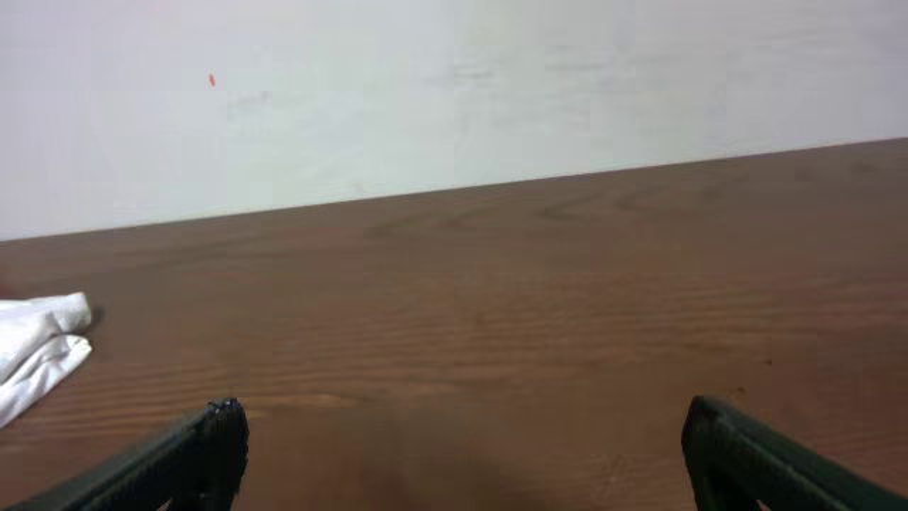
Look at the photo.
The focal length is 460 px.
Looking at the image, how far left or right of the fingertips is the white cloth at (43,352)? Give it in inches.
12.5 in to the left.

